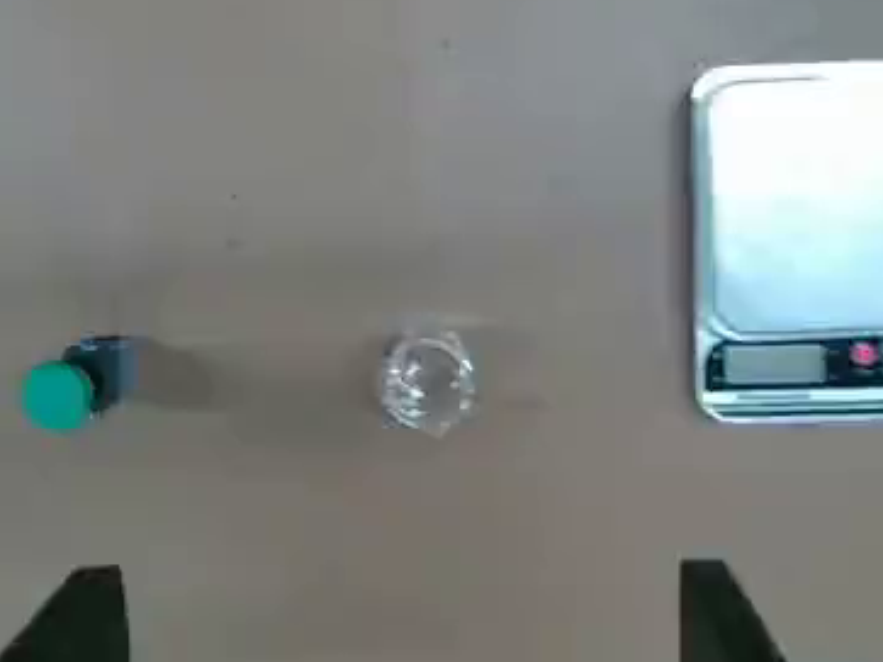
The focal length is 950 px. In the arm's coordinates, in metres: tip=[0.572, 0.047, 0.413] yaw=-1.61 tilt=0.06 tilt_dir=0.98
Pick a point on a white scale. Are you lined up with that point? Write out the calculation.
White scale: at (830, 166)
Where the gripper would land: (485, 271)
Error right in the image: about 0.190 m
Error up in the image: about 0.061 m
Image right, in the arm's axes = (cos(yaw), sin(yaw)) = (cos(-1.61), sin(-1.61)) = (-0.039, -0.999)
Image up, in the arm's axes = (-sin(yaw), cos(yaw)) = (0.999, -0.039)
Move = error right * image right + error up * image up = 0.190 * (-0.039, -0.999) + 0.061 * (0.999, -0.039) = (0.054, -0.192) m
Goal = tip + move = (0.572, 0.047) + (0.054, -0.192) = (0.626, -0.145) m
Distance to move = sqrt(0.054^2 + (-0.192)^2) = 0.199 m
Lined up (within 0.02 m)? 0.199 >= 0.02, so no
